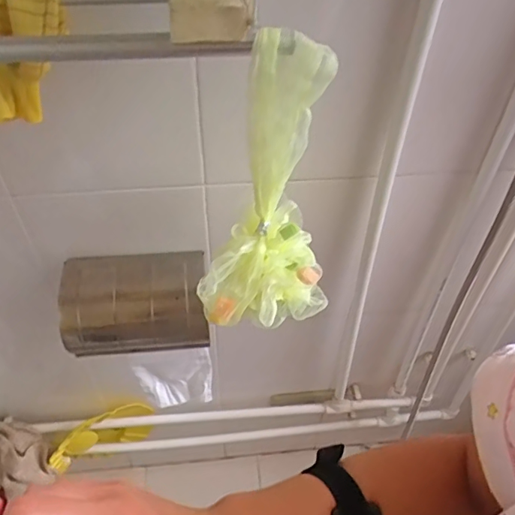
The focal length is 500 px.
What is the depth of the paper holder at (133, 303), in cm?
74.2
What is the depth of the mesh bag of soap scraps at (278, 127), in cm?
48.9
